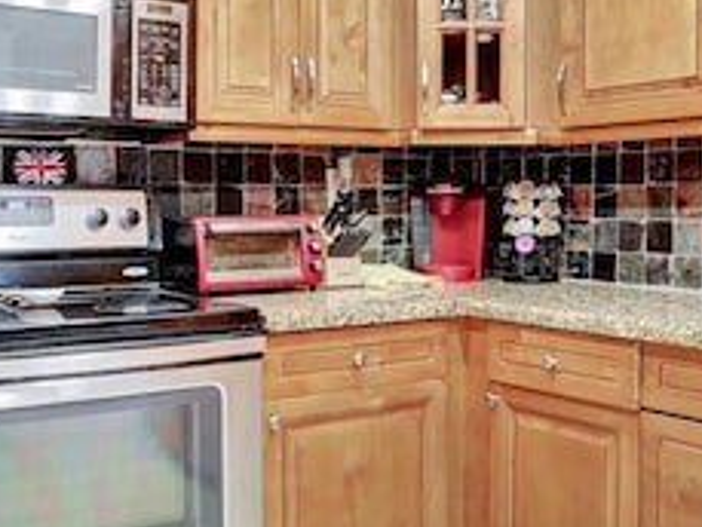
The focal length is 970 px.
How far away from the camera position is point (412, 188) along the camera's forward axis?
3.07m

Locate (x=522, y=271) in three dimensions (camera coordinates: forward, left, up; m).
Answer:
(2.80, -0.49, -0.02)

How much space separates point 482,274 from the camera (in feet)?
9.76

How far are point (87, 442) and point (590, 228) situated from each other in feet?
5.25

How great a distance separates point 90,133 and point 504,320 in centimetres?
111

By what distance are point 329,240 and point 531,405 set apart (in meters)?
0.80

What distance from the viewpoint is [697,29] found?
7.43 ft

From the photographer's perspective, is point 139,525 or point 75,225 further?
point 75,225

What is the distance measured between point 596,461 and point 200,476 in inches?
34.5

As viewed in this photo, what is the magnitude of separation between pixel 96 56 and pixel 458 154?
1.30 meters

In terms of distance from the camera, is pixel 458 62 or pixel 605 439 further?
pixel 458 62

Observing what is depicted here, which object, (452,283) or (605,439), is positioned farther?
(452,283)

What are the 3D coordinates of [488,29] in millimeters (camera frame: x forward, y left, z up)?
(2584, -374, 640)

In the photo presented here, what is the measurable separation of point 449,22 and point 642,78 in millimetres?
539

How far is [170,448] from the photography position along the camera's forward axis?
2.07 meters

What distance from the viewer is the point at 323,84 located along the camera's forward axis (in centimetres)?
256

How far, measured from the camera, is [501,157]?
3.07 metres

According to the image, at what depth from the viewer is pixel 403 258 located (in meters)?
3.06

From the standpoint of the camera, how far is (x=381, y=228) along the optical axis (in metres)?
3.03

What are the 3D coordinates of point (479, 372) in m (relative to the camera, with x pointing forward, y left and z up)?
(2.48, -0.32, -0.27)

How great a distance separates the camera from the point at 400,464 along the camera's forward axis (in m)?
2.43
